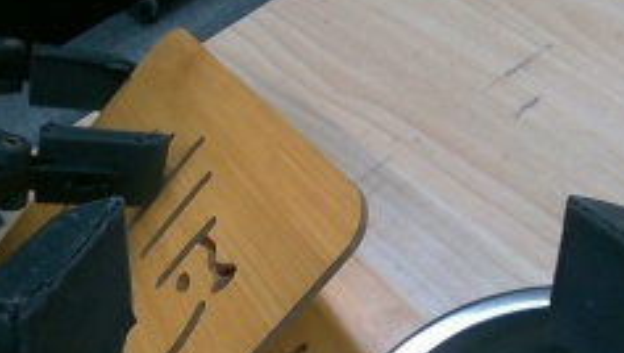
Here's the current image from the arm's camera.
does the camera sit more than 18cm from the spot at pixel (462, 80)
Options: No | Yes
Yes
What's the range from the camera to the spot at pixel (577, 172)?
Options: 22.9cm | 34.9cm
22.9cm
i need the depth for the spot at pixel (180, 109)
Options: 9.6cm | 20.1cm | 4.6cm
20.1cm
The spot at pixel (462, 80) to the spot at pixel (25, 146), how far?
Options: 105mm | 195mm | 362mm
195mm
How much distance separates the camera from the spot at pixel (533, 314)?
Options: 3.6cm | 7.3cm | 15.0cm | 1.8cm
15.0cm
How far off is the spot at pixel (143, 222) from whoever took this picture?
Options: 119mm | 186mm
186mm
